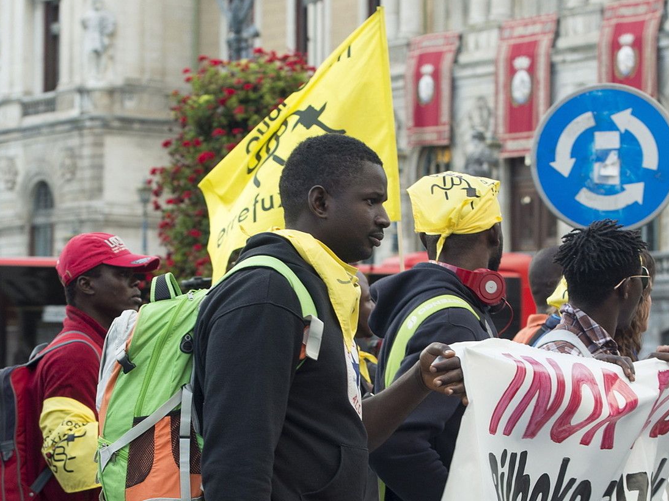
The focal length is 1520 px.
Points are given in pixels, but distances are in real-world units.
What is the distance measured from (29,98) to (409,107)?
14516 millimetres

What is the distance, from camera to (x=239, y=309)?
11.1ft

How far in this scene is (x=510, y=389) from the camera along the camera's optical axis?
3.81 meters

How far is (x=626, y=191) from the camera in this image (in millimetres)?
6316

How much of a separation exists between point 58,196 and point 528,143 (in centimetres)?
1664

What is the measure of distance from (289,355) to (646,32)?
26.2m

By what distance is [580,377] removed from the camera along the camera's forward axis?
395 cm

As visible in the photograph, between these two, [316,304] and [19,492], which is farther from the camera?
[19,492]

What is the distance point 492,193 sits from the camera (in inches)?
190

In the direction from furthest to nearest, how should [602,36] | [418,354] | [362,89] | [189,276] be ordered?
[602,36] → [189,276] → [362,89] → [418,354]

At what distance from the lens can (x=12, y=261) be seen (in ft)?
64.6

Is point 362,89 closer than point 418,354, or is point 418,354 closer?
point 418,354

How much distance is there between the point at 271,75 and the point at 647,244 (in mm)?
14302

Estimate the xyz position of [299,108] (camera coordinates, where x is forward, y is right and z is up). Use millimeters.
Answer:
(7685, -176, 717)

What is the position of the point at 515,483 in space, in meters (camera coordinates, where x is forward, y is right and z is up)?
(3.88, 0.46, -0.59)

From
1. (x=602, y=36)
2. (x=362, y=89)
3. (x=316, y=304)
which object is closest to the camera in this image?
(x=316, y=304)

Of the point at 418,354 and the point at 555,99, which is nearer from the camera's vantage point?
the point at 418,354

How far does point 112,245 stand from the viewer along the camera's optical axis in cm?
530

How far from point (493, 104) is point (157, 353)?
94.4 feet

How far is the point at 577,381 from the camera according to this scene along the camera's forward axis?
394 cm

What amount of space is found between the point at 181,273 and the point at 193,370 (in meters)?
14.6

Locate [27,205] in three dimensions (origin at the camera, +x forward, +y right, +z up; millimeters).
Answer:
(43505, -8826, 1299)

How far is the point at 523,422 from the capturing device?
3880 millimetres
